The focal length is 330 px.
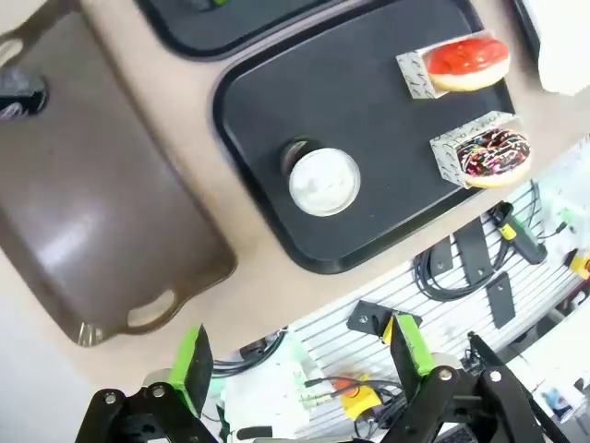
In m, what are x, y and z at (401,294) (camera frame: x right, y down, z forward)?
(0.208, 0.142, 0.618)

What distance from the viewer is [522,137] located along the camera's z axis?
0.298 m

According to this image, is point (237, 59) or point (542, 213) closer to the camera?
point (237, 59)

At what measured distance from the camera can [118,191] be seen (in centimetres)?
33.9

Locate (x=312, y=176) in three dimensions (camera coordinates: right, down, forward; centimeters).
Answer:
(1.3, -3.3, 24.3)

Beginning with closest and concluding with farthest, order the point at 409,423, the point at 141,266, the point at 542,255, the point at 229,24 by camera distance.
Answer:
the point at 409,423 < the point at 229,24 < the point at 141,266 < the point at 542,255

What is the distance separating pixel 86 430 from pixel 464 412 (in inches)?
4.51

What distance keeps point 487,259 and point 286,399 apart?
1.597 ft

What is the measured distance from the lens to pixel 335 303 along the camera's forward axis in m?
0.602

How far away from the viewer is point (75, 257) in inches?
14.08

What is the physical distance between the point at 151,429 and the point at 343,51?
35.5cm

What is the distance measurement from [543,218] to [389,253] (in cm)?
48.3

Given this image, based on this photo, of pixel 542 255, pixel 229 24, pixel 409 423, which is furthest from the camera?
pixel 542 255

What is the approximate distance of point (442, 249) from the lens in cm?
57.9

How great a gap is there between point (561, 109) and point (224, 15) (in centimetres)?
48.7

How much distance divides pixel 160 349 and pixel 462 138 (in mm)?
472

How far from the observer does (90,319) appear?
39.1cm

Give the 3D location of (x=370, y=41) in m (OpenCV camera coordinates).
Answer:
(0.081, -0.197, 0.320)

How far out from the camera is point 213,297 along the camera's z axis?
1.323 feet

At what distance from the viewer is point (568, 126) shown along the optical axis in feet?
1.265

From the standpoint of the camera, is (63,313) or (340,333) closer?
(63,313)

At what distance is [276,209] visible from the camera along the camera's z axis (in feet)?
1.219

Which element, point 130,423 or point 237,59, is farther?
point 237,59
